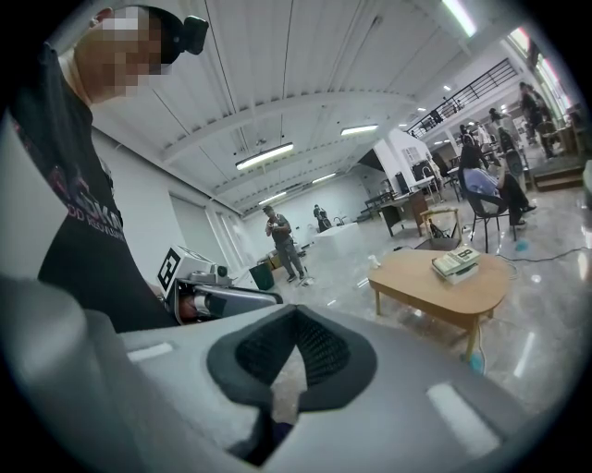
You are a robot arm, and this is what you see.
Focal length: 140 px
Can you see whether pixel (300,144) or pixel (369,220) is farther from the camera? Pixel (369,220)
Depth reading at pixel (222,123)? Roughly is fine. 1.5 metres
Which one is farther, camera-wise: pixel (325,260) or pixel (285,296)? Pixel (325,260)
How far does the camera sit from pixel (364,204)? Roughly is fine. 5.0 metres
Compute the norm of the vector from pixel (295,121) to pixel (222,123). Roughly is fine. 1.4 metres
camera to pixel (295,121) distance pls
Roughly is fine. 2.2 metres
